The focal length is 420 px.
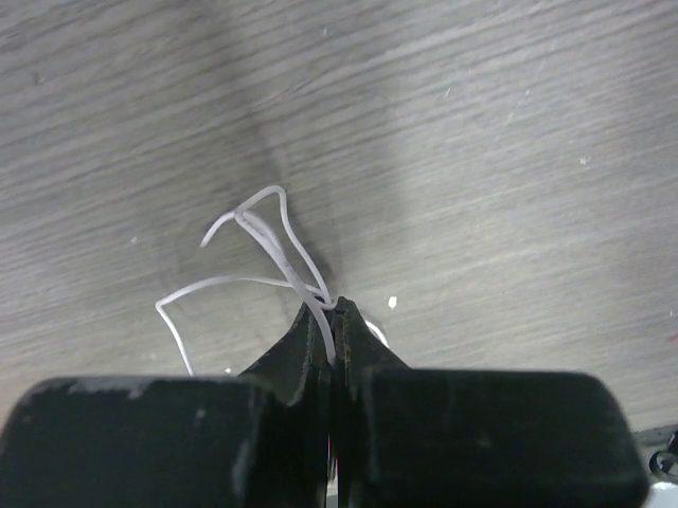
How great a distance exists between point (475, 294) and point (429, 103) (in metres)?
0.084

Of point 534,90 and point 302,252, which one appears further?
point 302,252

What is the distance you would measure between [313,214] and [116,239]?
64 millimetres

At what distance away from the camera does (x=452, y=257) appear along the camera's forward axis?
153mm

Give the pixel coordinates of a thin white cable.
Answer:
(278, 246)

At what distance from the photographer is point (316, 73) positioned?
10.5 centimetres

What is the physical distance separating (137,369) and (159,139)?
0.112 meters

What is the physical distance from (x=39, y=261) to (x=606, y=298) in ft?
0.718

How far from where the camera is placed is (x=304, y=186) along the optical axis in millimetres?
127

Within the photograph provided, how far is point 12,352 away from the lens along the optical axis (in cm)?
16.4

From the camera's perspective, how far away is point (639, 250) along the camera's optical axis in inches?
6.29

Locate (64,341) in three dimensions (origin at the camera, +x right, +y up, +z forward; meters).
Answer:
(-0.109, -0.034, 0.162)

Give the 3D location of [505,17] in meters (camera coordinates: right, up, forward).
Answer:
(0.041, 0.059, 0.101)

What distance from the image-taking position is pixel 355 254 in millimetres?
147

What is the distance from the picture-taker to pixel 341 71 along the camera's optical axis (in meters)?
0.106

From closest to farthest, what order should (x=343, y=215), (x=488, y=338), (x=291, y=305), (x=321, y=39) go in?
(x=321, y=39), (x=343, y=215), (x=291, y=305), (x=488, y=338)

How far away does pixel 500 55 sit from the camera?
0.107 m

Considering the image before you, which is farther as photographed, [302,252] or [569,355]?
[569,355]
